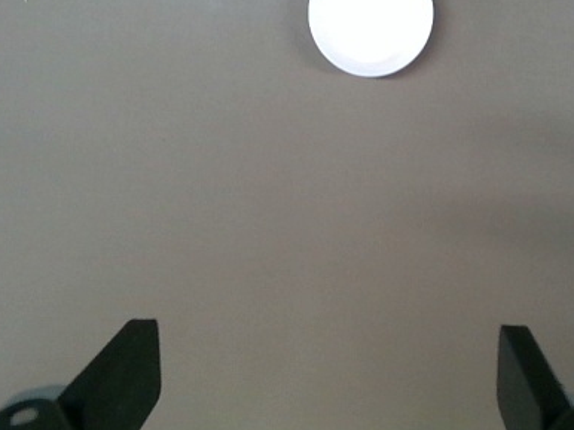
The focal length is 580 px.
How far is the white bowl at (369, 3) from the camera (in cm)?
58.0
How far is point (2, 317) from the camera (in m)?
0.678
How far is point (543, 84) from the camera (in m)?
0.597
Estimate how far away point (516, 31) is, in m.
0.591
